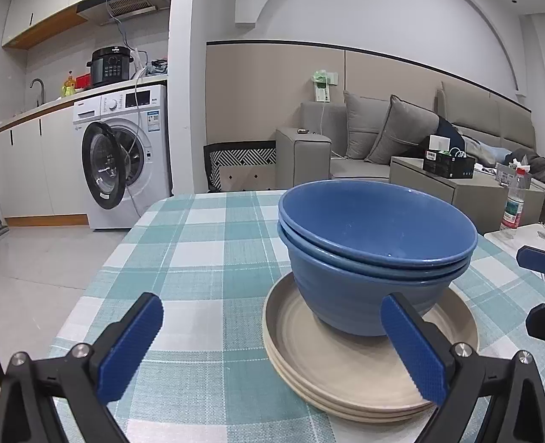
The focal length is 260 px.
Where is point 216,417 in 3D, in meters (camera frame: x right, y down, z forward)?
(-0.042, 0.146, 0.150)

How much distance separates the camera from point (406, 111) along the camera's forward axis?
4.210 ft

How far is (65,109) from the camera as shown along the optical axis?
116.6 cm

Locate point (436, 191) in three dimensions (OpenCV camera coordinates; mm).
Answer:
(544, -98, 737)

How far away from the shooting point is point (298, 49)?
162.0 centimetres

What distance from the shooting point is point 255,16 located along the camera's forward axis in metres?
1.452

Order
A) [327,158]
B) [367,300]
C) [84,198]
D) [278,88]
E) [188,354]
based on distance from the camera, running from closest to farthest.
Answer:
1. [367,300]
2. [188,354]
3. [327,158]
4. [84,198]
5. [278,88]

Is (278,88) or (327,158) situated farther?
(278,88)

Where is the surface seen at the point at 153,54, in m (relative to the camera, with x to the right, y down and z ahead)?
(-0.905, -1.271, 1.531)

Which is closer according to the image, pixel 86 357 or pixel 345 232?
pixel 86 357

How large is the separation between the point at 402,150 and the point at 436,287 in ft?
5.031

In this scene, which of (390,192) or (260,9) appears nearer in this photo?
(390,192)

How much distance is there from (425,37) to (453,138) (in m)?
1.200

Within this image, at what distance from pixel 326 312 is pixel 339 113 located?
69.73 inches

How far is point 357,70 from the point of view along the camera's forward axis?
66.97 inches

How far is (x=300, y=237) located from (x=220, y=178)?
6.121 ft

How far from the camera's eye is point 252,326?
0.244 meters

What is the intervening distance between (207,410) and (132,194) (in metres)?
1.464

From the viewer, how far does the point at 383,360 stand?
0.601ft

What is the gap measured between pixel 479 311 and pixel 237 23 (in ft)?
6.756

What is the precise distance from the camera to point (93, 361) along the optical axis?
6.1 cm

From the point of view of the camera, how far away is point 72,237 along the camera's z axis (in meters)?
1.346

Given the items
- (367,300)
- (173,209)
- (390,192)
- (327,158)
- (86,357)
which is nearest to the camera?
(86,357)
